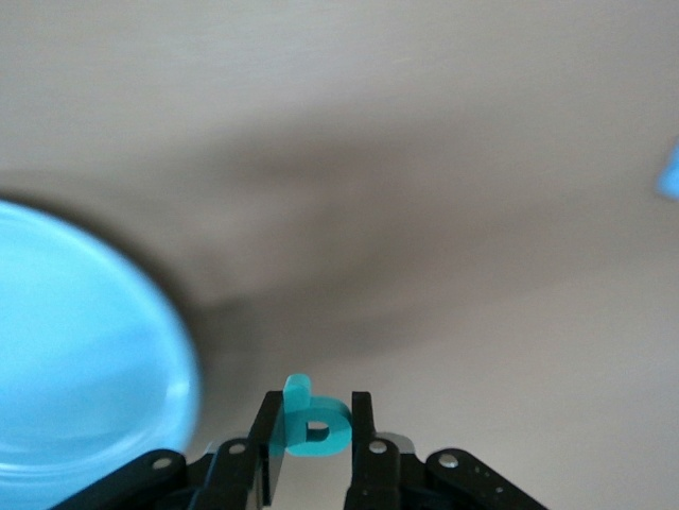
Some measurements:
Comparing the surface at [250, 179] with the surface at [497, 494], the nearer to the camera is the surface at [497, 494].
The vector from the surface at [497, 494] to the surface at [470, 38] has a length of 189mm.
For the surface at [264, 453] versus the surface at [311, 402], the deeper object is the surface at [311, 402].
The Euclidean distance from the surface at [311, 402] to the surface at [264, 453] measures 32mm.
From the lens, the surface at [2, 156] is about 188mm away.
Along the optical axis, the surface at [470, 38] lies beyond the surface at [243, 493] by 103mm.
The Euclidean distance from the surface at [243, 493] to the surface at [250, 179] measures 149mm.
